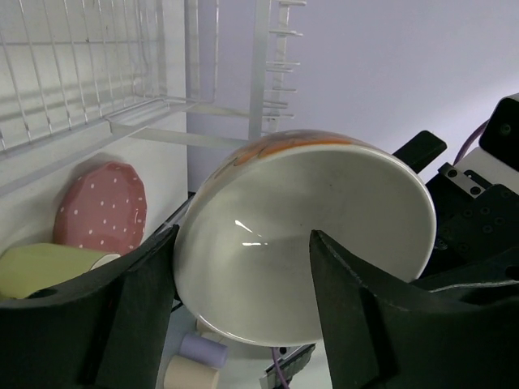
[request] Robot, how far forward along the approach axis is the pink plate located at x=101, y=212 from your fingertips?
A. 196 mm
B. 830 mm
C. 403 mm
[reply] A
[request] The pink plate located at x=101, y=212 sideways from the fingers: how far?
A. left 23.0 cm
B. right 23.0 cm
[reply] A
